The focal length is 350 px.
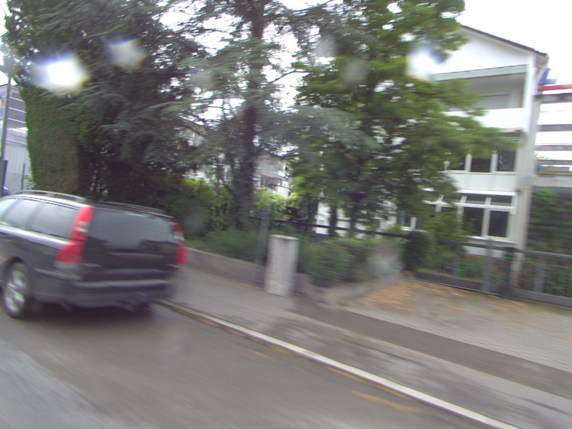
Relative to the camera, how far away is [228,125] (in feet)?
23.1

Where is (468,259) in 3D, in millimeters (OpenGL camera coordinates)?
(6417, -1509, -12017)

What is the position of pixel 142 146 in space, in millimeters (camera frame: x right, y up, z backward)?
(-4302, 1973, -10899)

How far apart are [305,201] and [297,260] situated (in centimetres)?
1713

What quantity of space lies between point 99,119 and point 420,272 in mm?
10805

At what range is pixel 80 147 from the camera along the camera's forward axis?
10988 millimetres

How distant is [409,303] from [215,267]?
4.35 metres

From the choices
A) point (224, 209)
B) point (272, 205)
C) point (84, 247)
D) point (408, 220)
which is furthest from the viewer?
point (272, 205)

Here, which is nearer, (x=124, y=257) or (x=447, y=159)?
(x=124, y=257)

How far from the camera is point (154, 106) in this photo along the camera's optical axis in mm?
5532

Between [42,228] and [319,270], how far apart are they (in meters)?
4.18

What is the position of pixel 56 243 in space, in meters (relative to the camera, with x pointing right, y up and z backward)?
(-2.51, -0.31, -4.00)

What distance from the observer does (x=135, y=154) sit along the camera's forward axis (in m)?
12.0

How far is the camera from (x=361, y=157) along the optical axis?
10.6m

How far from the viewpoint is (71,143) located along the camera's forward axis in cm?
1100

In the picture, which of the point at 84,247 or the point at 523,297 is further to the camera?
the point at 523,297

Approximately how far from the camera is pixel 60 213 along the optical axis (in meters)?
4.21

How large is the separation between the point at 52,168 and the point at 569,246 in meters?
16.6

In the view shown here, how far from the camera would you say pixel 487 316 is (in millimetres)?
7171

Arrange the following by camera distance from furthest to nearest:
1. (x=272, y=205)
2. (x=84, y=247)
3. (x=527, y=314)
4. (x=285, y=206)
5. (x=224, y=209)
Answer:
1. (x=285, y=206)
2. (x=272, y=205)
3. (x=224, y=209)
4. (x=527, y=314)
5. (x=84, y=247)

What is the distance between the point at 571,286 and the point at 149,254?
11984 mm

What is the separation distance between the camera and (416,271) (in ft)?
35.6

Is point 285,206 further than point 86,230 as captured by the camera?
Yes
